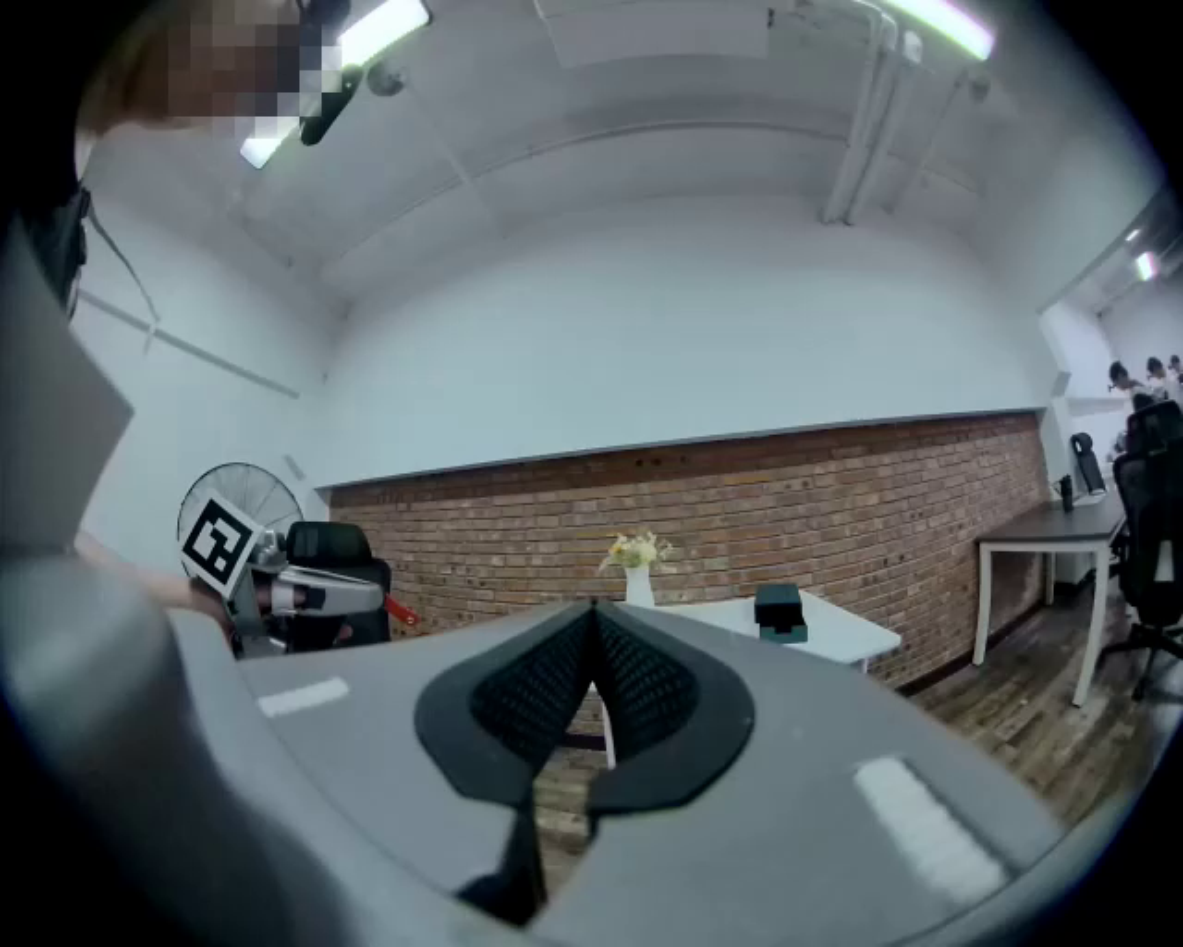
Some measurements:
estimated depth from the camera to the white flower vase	807 mm.
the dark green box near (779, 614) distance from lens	714 mm.
